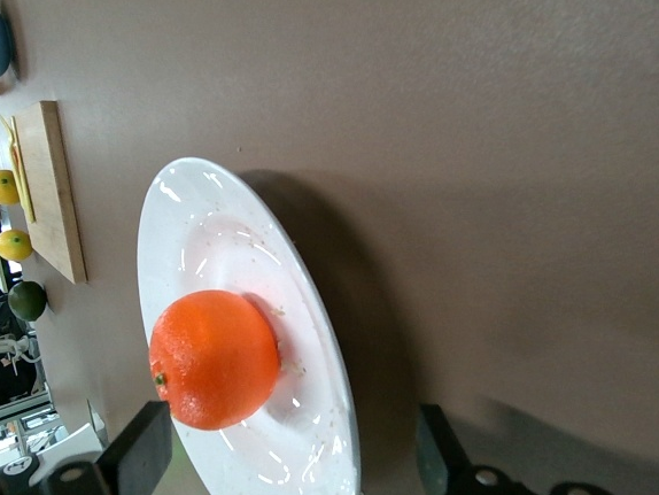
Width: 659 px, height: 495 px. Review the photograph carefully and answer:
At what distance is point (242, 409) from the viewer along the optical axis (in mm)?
231

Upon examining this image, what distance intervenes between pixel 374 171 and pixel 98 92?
35.6 cm

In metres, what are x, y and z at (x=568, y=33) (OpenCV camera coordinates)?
(0.065, -0.058, 0.121)

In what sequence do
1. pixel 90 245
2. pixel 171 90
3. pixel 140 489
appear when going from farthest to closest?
pixel 90 245 → pixel 171 90 → pixel 140 489

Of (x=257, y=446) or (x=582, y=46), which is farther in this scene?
(x=257, y=446)

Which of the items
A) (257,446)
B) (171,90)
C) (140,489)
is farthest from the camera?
(171,90)

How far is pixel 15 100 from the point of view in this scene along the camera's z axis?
2.495 feet

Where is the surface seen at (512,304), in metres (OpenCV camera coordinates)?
(0.061, 0.019, 0.147)

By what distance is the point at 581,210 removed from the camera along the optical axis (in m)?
0.126

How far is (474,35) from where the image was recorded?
0.141 meters

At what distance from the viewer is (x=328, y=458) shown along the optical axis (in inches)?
8.25

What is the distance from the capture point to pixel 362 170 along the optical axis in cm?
18.7

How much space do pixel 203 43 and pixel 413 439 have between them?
0.242m

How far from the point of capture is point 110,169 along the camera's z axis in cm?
43.4

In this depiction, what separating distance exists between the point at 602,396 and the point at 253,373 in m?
0.158

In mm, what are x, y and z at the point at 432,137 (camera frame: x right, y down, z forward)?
(36, -39, 159)

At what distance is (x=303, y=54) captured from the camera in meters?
0.200

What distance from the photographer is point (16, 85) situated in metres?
0.723

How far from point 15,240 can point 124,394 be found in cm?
51.2

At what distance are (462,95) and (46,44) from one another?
57.7 cm

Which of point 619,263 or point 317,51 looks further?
point 317,51

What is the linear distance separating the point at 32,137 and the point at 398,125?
25.20 inches
